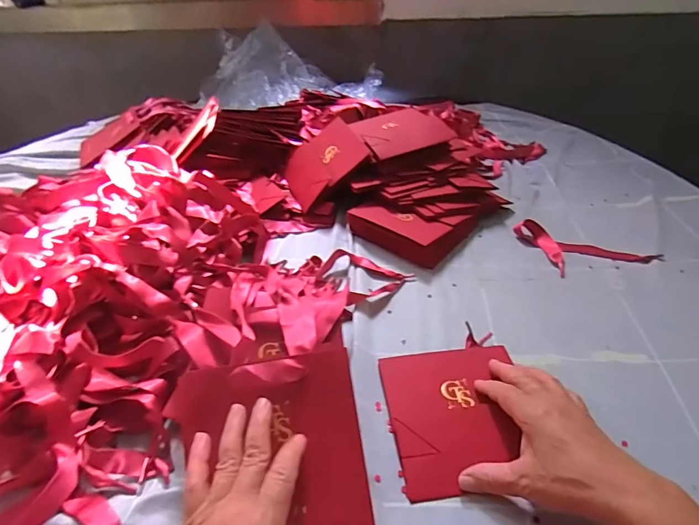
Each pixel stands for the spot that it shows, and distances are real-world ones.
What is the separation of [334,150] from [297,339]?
16.09 inches

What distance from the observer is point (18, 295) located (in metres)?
0.458

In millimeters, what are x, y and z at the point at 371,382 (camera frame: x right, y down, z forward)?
(22, 121, 430)

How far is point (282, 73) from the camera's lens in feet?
3.826

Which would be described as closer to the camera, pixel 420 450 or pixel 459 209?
pixel 420 450

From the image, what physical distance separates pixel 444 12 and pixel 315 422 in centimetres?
119.5

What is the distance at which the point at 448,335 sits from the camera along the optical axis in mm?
488

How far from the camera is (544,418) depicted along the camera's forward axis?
33.3cm

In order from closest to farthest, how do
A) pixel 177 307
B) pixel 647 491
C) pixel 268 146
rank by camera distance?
pixel 647 491, pixel 177 307, pixel 268 146

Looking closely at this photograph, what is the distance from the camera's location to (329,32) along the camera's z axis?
47.32 inches

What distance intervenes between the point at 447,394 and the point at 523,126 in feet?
2.634

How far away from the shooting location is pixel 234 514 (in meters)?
0.275

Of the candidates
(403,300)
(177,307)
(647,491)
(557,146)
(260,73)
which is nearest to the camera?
(647,491)

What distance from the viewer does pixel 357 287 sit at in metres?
0.540

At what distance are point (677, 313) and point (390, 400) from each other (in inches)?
14.84

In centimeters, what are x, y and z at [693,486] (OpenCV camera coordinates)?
(28.5, 18.6, 35.2)

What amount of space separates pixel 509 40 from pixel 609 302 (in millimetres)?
1048

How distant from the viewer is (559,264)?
57.8 cm

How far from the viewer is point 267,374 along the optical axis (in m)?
0.353

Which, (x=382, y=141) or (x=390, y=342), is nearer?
(x=390, y=342)

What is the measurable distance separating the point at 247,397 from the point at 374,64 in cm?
110.4

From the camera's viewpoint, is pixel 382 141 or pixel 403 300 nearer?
pixel 403 300

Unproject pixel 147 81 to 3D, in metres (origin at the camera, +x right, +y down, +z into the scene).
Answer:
(-0.712, -0.638, 1.499)
